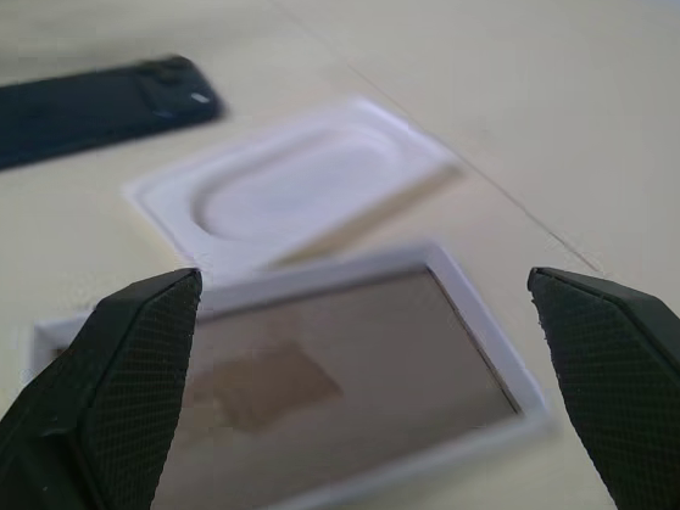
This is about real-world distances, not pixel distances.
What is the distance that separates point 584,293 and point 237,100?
0.883 ft

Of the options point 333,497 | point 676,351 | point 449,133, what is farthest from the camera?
point 449,133

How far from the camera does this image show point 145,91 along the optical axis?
0.299 m

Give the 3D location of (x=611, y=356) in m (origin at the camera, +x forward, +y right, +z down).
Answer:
(0.076, 0.042, 0.016)

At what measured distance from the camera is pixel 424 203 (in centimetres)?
25.0

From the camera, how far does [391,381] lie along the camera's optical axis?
0.181 metres

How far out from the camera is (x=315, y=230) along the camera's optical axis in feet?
0.764

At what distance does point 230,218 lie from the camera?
235 mm

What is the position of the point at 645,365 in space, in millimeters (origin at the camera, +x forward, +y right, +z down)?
(68, 42, 15)

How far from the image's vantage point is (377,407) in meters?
0.173

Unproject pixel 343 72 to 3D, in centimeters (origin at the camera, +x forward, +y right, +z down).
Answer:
(33.7, 0.2, -12.8)

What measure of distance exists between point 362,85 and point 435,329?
0.194 m

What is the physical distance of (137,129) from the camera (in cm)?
27.8

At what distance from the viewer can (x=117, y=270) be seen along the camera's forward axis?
0.209 meters

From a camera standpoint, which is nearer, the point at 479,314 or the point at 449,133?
the point at 479,314

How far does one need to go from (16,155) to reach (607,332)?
0.288 m

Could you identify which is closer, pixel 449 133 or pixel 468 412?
pixel 468 412

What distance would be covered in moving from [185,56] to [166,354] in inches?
12.61

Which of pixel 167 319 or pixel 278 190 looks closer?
pixel 167 319

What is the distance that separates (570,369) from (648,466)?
21 mm

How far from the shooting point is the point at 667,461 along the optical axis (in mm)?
65

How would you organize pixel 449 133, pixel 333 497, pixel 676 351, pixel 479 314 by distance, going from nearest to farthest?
pixel 676 351 < pixel 333 497 < pixel 479 314 < pixel 449 133

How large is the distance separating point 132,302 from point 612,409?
0.077 meters
